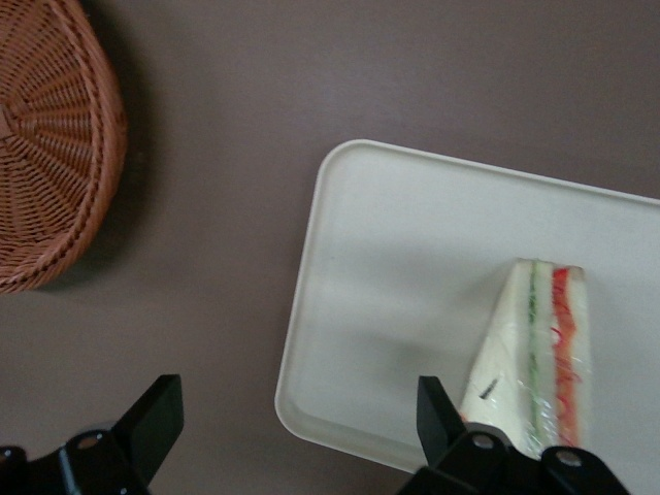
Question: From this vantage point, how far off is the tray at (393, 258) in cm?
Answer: 32.3

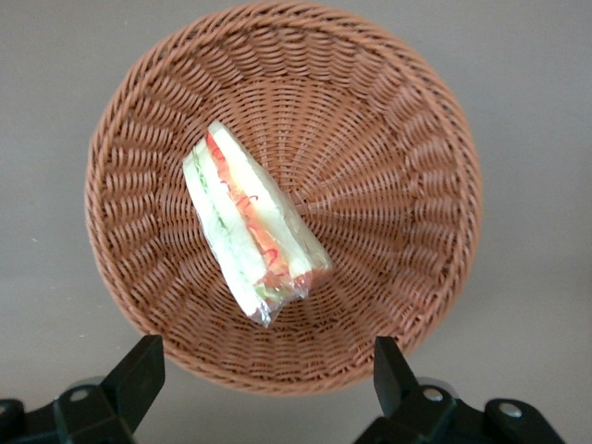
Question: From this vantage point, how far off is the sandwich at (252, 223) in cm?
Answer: 21.7

